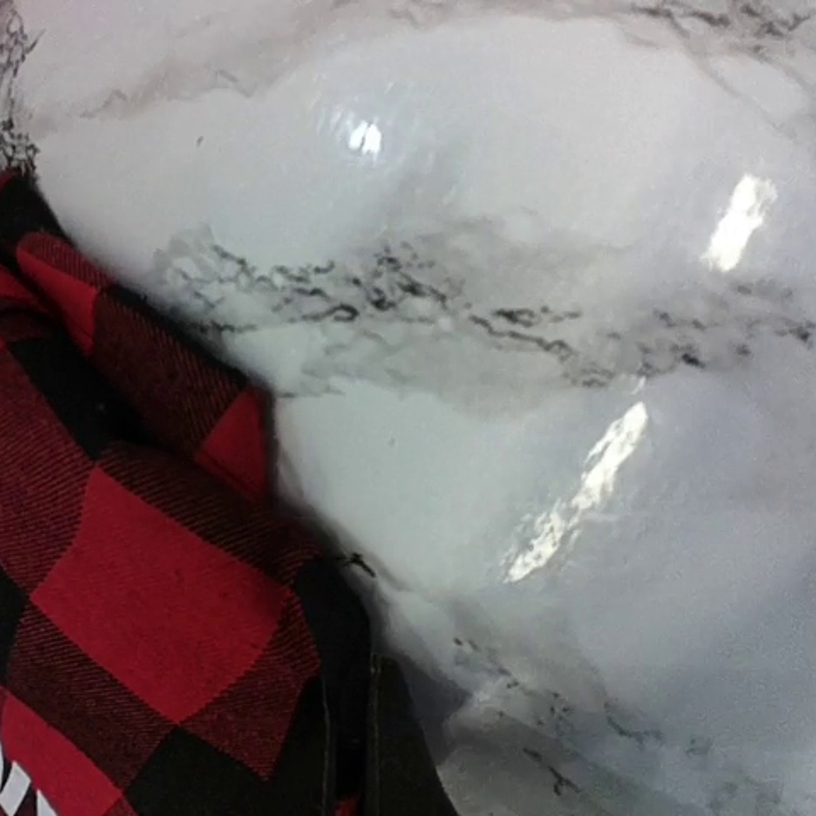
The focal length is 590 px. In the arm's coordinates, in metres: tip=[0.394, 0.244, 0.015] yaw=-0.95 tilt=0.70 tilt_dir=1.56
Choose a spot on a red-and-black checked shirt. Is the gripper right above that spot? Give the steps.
Red-and-black checked shirt: at (130, 641)
Spot straight below the gripper: (335, 700)
Gap right in the picture ≈ -0.030 m
Gap up in the picture ≈ 0.010 m
Picture right, in the arm's axes = (cos(yaw), sin(yaw)) = (cos(-0.95), sin(-0.95)) = (0.582, -0.813)
Picture up, in the arm's axes = (-sin(yaw), cos(yaw)) = (0.813, 0.582)
Move = gap right · picture right + gap up · picture up = -0.030 · (0.582, -0.813) + 0.010 · (0.813, 0.582) = (-0.009, 0.030) m
Target = tip + move = (0.394, 0.244) + (-0.009, 0.030) = (0.385, 0.274) m
Distance to move = √((-0.009)² + 0.030²) = 0.031 m
Lined up (within 0.02 m)? 0.031 ≥ 0.02, so no
